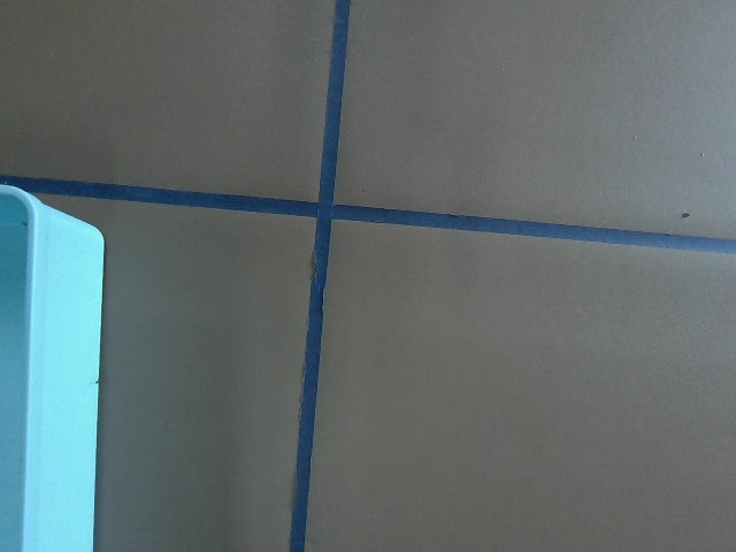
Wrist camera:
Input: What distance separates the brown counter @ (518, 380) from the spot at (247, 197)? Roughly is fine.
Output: 0.22 metres.
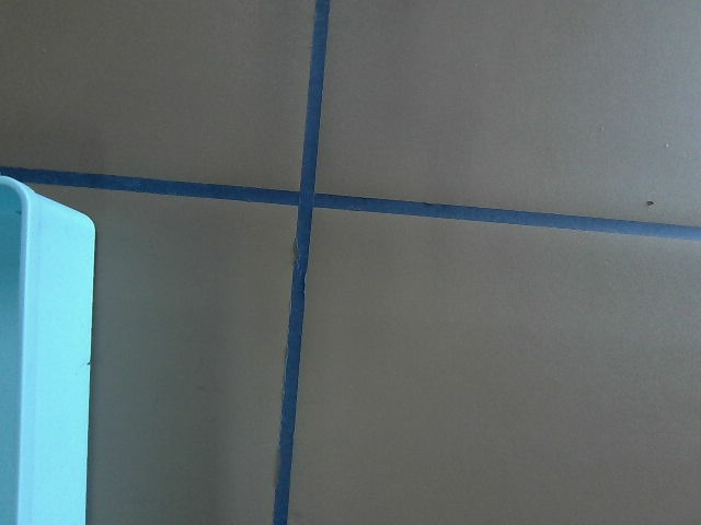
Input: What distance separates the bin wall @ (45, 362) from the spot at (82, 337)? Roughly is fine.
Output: 0.06 metres.
